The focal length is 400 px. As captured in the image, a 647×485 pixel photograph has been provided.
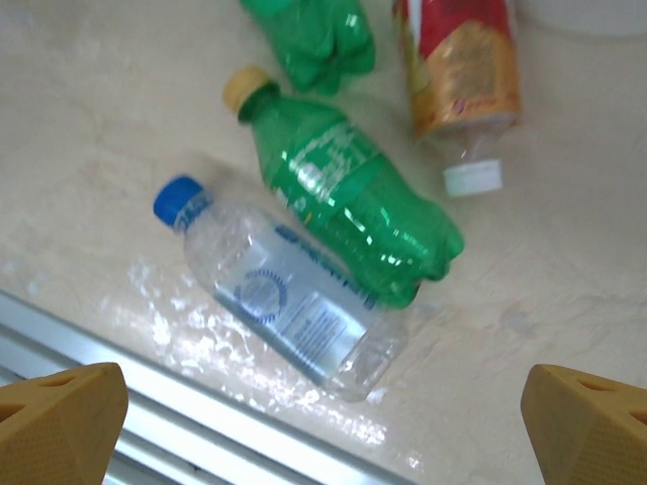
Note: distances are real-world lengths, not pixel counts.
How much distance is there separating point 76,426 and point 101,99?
0.869ft

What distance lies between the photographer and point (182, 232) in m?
0.234

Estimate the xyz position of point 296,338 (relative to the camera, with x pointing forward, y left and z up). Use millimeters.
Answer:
(208, 13, -52)

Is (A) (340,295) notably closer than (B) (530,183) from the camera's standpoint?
Yes

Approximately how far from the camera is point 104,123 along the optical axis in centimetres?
27.8

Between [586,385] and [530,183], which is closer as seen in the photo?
[586,385]

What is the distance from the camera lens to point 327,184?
7.86 inches

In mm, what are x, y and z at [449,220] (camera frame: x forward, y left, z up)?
(214, -69, 10)

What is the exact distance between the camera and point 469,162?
0.709 ft

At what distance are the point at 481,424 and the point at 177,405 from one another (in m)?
0.202

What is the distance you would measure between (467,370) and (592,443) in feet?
0.629

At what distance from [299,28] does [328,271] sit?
135mm

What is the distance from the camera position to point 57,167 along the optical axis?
28.2 cm

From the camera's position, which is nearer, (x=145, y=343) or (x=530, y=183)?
(x=530, y=183)

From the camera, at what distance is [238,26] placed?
0.268m

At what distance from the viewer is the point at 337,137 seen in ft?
0.663

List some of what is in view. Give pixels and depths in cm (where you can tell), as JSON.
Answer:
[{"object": "red-labelled bottle", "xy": [460, 61], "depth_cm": 19.7}, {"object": "green bottle", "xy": [349, 202], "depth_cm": 20.1}, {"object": "clear bottle", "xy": [293, 308]}]

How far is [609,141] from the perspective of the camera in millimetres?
243
